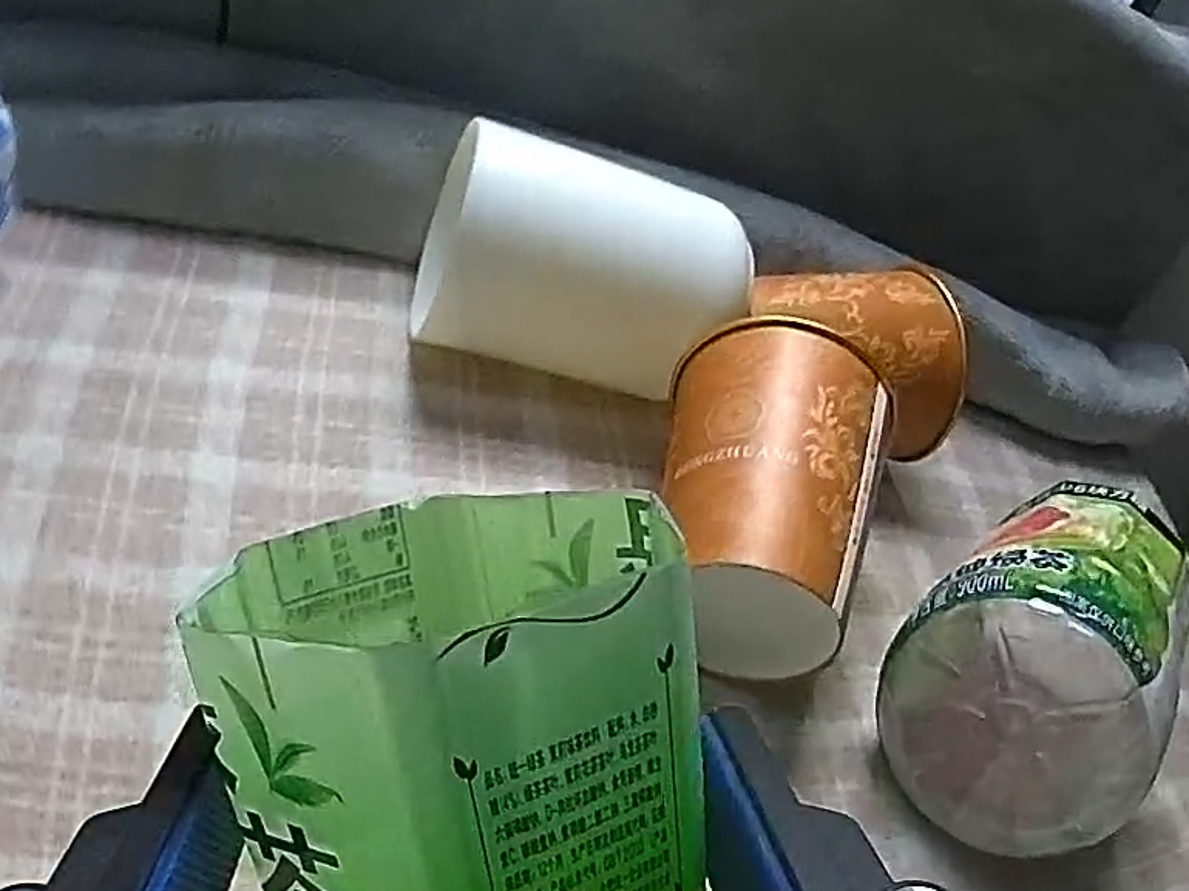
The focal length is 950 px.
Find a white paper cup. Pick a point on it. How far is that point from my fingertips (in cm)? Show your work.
Where the fingertips would meet: pixel (469, 728), depth ≈ 13.1 cm
White paper cup: pixel (570, 264), depth ≈ 26.7 cm
Ahead = object depth - fingertip depth = 26.7 - 13.1 = 13.6 cm
Right of the fingertips ≈ 2.9 cm
Down from the fingertips ≈ -9.6 cm
Straight-line distance = √(ahead² + right² + down²) = √(13.6² + 2.9² + (-9.6)²) = 16.9 cm
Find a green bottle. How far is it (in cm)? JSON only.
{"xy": [451, 697], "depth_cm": 8.3}
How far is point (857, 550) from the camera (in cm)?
23.0
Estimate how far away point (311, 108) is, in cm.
30.0
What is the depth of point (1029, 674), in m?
0.200
